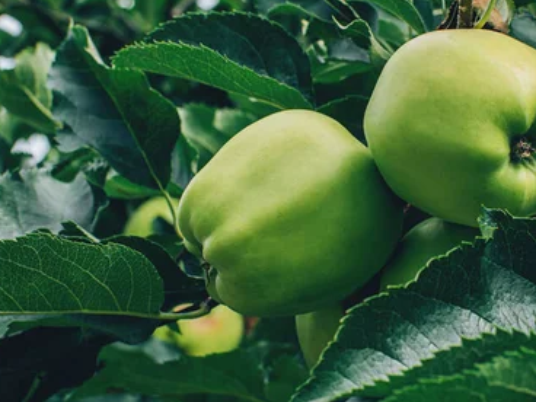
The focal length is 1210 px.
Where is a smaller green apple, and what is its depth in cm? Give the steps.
Position in the image: (424, 249)
Edge pixels: (382, 277), (474, 227)
Size in pixels = sqrt((474 - 382)^2 + (277 - 227)^2) = 105 px
Actual size: about 3.8 cm
Depth = focal length * actual size / size in pixels = 1210 * 3.8 / 105 = 43.8 cm
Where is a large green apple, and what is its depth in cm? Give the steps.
Position in the image: (289, 216)
Edge pixels: (192, 251), (382, 181)
Size in pixels = sqrt((382 - 192)^2 + (251 - 181)^2) = 202 px
Actual size: about 7.1 cm
Depth = focal length * actual size / size in pixels = 1210 * 7.1 / 202 = 42.5 cm
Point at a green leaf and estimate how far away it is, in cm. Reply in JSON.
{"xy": [511, 393], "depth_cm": 33.7}
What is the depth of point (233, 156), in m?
0.44
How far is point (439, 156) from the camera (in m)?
0.40
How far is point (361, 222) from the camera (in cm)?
42.6
